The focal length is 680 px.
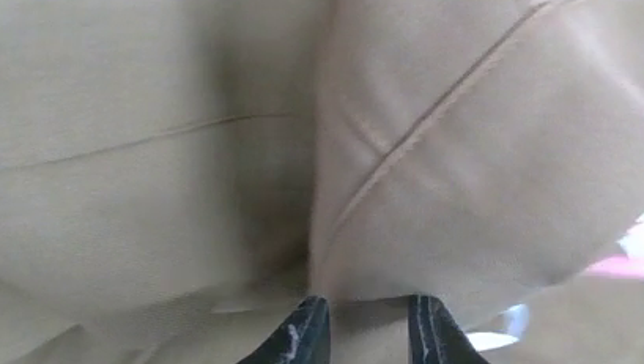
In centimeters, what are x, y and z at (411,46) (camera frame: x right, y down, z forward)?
(1.7, -2.5, 12.9)

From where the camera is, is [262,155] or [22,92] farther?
[262,155]

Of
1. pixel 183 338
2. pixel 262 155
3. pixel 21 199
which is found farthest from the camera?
pixel 183 338

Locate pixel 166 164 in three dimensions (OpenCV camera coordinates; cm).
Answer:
(-3.4, -0.4, 15.9)

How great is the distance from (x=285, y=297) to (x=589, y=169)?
92 millimetres

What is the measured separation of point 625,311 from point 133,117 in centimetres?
19.8

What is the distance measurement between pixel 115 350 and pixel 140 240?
6.3cm

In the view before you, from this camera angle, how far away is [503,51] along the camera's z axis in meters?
0.125

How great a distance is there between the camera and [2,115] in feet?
0.461

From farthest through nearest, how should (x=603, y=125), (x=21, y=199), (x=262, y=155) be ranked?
(x=262, y=155)
(x=21, y=199)
(x=603, y=125)

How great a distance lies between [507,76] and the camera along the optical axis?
0.412 ft

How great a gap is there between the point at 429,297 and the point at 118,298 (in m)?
0.072

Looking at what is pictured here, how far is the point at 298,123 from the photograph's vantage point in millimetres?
175

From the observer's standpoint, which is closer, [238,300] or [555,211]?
[555,211]

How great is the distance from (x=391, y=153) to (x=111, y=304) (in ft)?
0.252

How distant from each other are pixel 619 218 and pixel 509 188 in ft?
0.077

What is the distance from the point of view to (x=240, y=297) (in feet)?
0.588

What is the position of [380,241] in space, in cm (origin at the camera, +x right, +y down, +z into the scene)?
(1.2, 1.2, 13.8)

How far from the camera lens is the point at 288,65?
0.167 metres

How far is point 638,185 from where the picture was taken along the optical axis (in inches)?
5.04

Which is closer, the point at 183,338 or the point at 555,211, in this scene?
the point at 555,211

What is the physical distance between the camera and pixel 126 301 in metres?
0.163

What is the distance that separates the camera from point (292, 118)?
0.571 feet
